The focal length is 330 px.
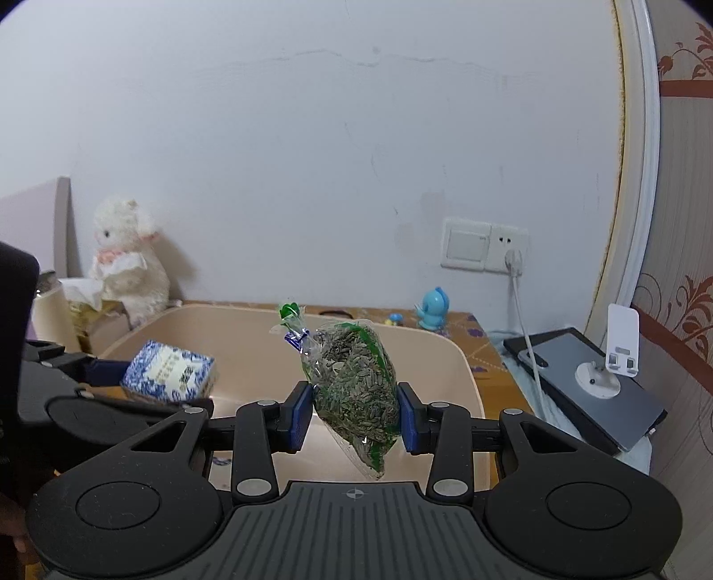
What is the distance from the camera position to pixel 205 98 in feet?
1.466

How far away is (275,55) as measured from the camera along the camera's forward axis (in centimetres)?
42.2

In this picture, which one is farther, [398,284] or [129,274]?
[398,284]

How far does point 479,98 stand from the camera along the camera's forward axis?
1.508 ft

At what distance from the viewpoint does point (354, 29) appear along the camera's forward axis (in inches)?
15.90

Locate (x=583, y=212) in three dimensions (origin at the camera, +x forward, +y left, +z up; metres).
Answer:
(0.546, -0.471, 0.209)

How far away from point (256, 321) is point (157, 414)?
0.192 m

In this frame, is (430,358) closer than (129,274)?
Yes

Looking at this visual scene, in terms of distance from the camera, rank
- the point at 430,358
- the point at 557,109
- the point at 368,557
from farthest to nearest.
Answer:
the point at 557,109, the point at 430,358, the point at 368,557

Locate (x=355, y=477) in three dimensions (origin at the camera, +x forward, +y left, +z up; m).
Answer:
(0.285, 0.000, -0.152)

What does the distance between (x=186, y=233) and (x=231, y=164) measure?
0.516ft

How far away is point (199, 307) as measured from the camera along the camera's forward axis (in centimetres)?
32.4

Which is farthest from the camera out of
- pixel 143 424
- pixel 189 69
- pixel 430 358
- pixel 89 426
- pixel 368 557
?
pixel 189 69

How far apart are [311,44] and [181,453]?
0.596 metres

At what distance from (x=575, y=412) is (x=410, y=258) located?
0.395 metres

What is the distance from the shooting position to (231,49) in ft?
1.340

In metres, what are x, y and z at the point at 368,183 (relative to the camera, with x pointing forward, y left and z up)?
(0.531, -0.021, 0.220)

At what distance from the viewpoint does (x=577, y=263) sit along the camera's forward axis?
597mm

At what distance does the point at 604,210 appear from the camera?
54.1 cm

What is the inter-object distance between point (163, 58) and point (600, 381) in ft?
3.250

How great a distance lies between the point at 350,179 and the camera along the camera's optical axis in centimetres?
52.8

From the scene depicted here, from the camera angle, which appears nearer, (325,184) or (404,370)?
(404,370)

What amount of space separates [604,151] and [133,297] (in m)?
0.948
